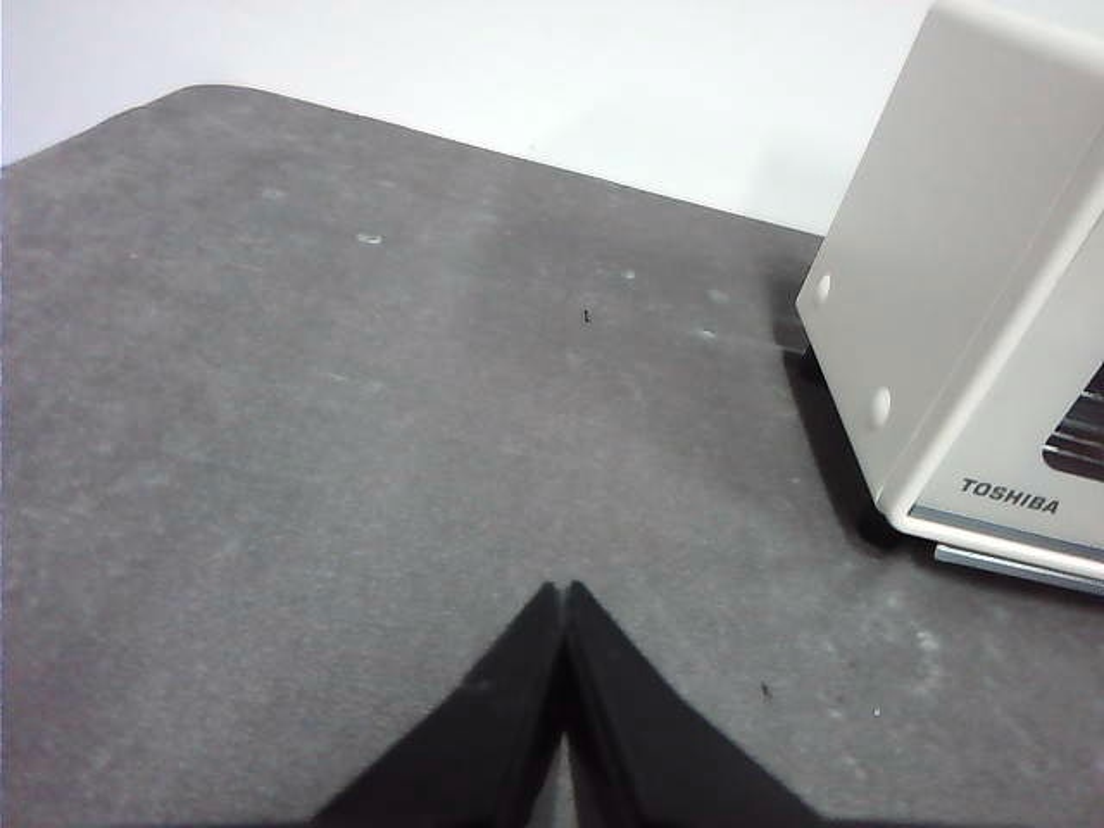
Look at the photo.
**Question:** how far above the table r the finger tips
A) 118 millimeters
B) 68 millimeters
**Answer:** A

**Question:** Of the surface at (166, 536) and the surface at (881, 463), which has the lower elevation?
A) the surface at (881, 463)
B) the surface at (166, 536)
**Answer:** B

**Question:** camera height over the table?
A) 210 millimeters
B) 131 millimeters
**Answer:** A

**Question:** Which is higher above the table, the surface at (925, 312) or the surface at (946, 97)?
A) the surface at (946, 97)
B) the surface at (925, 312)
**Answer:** A

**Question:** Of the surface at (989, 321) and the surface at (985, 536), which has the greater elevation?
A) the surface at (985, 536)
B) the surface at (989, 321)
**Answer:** B

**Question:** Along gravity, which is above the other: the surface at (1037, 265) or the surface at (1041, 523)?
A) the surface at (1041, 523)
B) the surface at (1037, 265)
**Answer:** B

